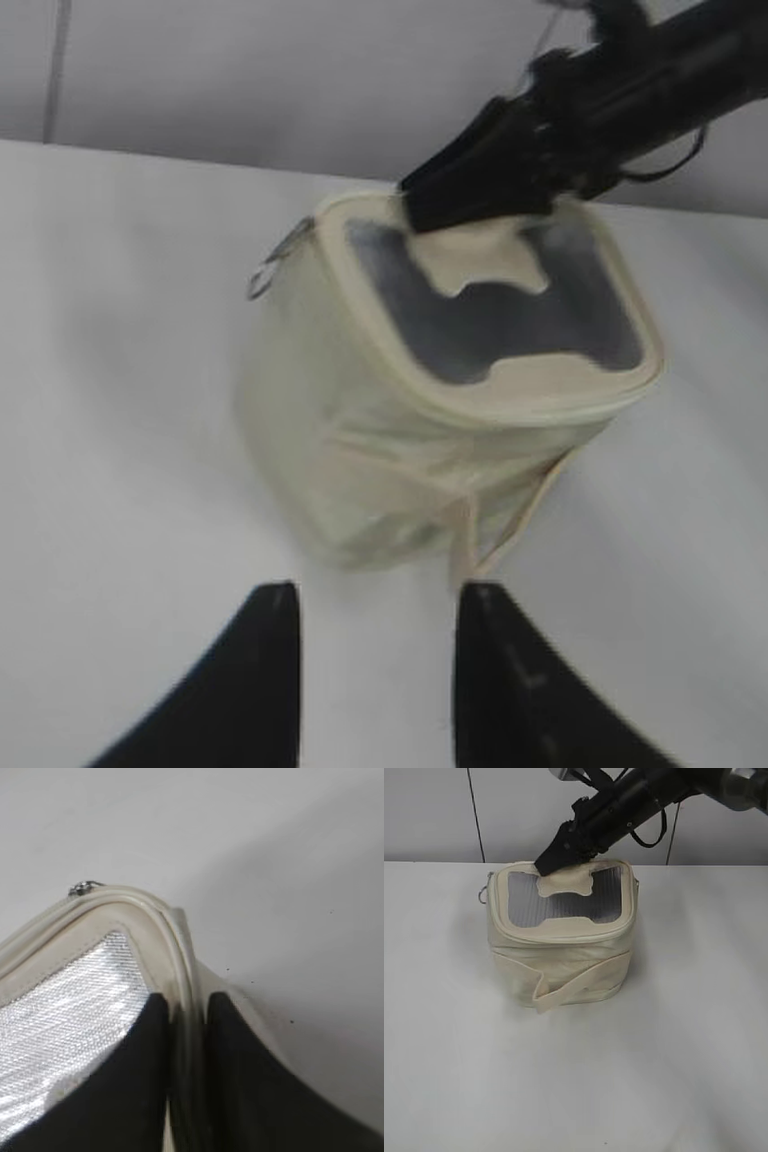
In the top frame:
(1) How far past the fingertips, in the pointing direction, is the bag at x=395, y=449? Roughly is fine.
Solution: 11 in
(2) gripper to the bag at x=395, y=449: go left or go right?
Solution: right
